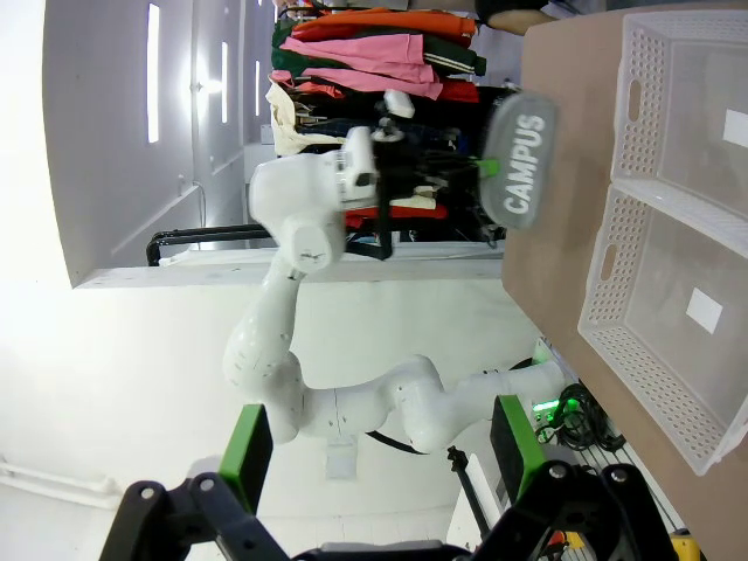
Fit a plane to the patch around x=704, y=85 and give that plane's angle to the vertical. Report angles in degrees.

88

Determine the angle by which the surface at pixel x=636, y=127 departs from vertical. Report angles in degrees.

7

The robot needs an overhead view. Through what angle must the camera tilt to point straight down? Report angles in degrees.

84

